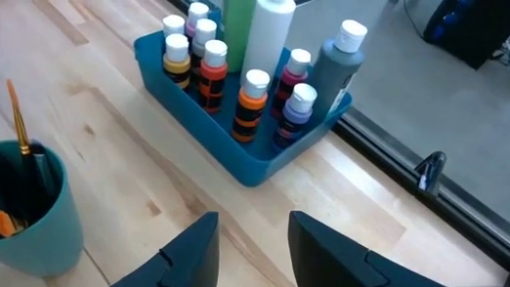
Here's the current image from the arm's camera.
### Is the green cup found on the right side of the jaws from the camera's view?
no

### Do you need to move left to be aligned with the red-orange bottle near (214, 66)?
yes

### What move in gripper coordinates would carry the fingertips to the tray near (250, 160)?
right 0.4 in, down 2.0 in and forward 9.0 in

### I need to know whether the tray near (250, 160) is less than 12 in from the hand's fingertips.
yes

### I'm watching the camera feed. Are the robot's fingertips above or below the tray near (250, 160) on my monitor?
below

